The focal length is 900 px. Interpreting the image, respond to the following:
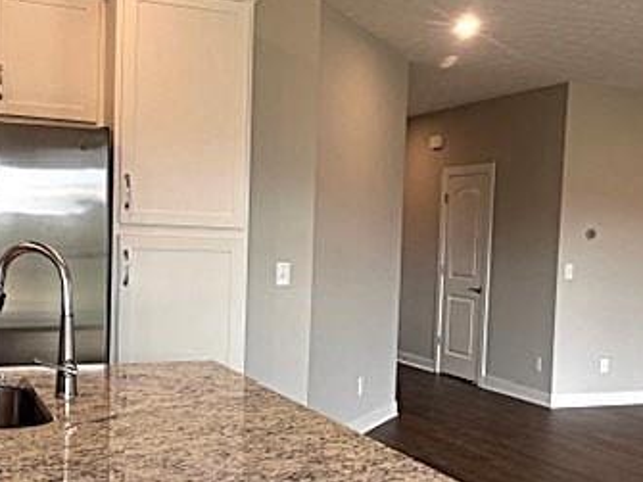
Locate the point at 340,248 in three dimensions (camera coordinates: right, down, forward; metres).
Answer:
(0.12, 0.05, 5.41)

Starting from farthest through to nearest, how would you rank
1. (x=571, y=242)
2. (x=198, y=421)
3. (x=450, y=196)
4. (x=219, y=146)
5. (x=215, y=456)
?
(x=450, y=196) → (x=571, y=242) → (x=219, y=146) → (x=198, y=421) → (x=215, y=456)

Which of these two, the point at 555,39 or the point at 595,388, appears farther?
the point at 595,388

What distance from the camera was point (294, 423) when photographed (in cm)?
197

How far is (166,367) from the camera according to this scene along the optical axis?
109 inches

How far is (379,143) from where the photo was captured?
19.4 feet

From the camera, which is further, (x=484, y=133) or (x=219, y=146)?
(x=484, y=133)

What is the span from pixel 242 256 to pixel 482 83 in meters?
3.83

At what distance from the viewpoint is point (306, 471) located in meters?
1.57

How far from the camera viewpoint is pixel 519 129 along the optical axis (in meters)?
7.47

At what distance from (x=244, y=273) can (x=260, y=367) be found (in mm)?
671

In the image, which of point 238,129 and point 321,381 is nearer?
point 238,129

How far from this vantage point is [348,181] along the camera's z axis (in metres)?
5.49

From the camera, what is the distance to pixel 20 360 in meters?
3.41

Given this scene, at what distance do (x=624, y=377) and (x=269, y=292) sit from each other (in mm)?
3978

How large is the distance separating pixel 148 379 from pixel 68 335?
14.7 inches

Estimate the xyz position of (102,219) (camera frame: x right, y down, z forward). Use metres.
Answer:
(-0.85, -0.08, 3.55)

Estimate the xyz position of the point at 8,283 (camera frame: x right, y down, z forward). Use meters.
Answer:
(-1.16, 0.16, 3.38)

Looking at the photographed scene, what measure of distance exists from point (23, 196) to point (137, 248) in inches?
18.7

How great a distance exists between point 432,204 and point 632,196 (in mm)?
2106

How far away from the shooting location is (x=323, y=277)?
5184 millimetres

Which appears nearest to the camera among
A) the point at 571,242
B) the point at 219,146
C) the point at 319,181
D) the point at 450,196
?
the point at 219,146

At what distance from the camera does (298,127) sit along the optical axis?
4499 mm
